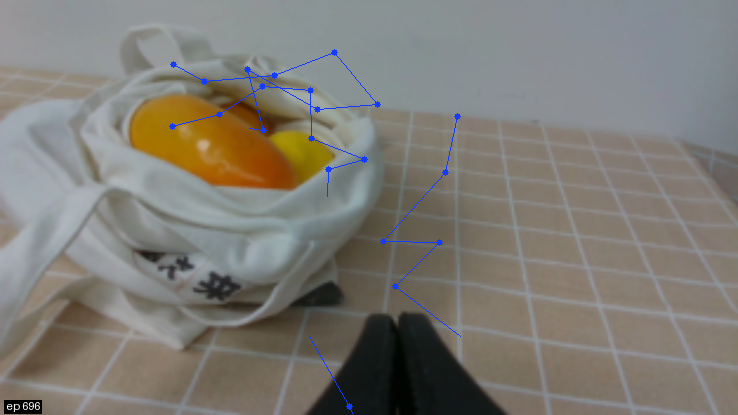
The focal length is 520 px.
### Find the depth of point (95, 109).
approximately 30.6 centimeters

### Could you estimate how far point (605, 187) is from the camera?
approximately 49.5 centimeters

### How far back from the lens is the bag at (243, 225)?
approximately 26.1 centimeters

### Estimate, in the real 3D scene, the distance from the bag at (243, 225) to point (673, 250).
approximately 35.0 centimeters

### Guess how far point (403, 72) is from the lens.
approximately 56.9 centimeters

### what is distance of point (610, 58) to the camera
approximately 54.0 centimeters

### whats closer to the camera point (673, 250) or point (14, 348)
point (14, 348)

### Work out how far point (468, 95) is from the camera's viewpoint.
approximately 57.9 centimeters

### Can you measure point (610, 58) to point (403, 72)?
approximately 21.3 centimeters

